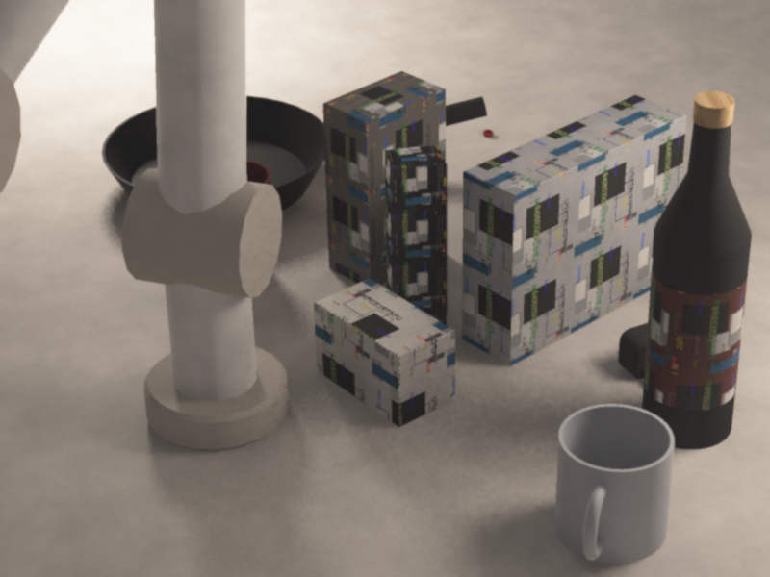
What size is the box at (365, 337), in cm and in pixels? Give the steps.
Real size: about 14.6 cm
Opposite edges: (315, 302), (454, 398)
Apparent size = sqrt((454 - 315)^2 + (398 - 302)^2) = 169 px
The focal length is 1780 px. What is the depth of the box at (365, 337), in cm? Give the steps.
Distance from the camera = focal length * real size / apparent size = 1780 * 14.6 / 169 = 153.8 cm
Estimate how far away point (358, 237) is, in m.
1.680
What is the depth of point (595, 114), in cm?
162.3
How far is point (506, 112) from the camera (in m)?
2.025
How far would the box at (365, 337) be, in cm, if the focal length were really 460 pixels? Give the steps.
Distance from the camera = focal length * real size / apparent size = 460 * 14.6 / 169 = 39.7 cm
